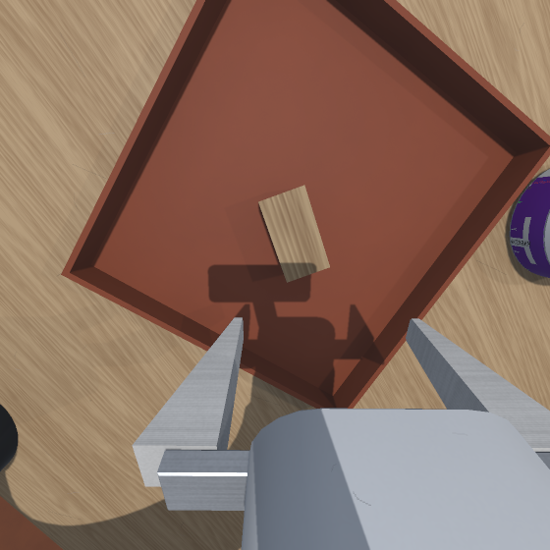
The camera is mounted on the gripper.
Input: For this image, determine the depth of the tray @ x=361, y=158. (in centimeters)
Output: The camera is 19.4 cm from the tray @ x=361, y=158.
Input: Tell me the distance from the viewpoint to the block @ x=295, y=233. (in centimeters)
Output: The block @ x=295, y=233 sits about 18.1 cm away.
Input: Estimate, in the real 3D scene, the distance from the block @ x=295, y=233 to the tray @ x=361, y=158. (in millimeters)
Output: 71 mm or so.
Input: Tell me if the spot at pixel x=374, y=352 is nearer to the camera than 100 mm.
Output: No
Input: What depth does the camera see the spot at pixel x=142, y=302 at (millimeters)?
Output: I'd estimate 196 mm.
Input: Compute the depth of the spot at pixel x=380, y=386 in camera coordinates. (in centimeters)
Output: Roughly 24.1 cm.
